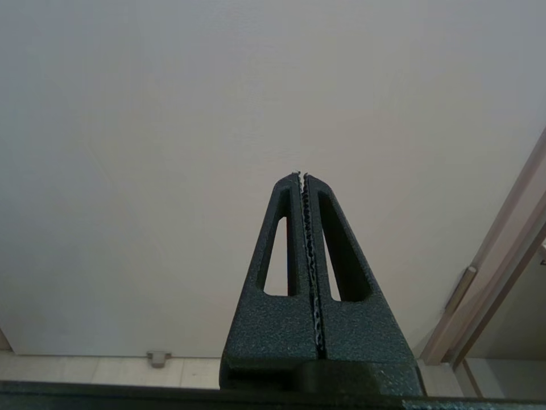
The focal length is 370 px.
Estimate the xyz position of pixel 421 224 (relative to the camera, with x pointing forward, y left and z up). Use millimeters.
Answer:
(608, -242, -32)

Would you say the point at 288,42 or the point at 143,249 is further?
the point at 143,249

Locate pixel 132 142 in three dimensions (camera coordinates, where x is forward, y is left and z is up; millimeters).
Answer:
(506, 197, 88)

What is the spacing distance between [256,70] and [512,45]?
308 millimetres

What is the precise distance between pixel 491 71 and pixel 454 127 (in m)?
0.079

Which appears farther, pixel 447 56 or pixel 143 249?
pixel 143 249

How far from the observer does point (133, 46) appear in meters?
0.433

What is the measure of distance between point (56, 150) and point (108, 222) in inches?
5.44

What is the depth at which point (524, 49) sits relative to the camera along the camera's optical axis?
1.457 ft

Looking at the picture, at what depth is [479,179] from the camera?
0.555m

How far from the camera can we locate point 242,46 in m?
0.436

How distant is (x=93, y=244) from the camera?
24.29 inches

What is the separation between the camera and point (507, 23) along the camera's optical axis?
1.400 ft

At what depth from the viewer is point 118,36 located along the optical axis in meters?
0.426

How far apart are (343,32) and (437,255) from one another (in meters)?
0.423

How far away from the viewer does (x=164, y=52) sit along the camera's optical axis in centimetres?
43.8

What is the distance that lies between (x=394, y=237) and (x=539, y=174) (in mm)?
226

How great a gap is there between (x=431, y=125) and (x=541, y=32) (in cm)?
15.3

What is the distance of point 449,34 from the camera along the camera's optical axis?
17.04 inches

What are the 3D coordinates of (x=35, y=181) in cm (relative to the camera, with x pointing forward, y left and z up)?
(54.1, 36.0, 3.5)
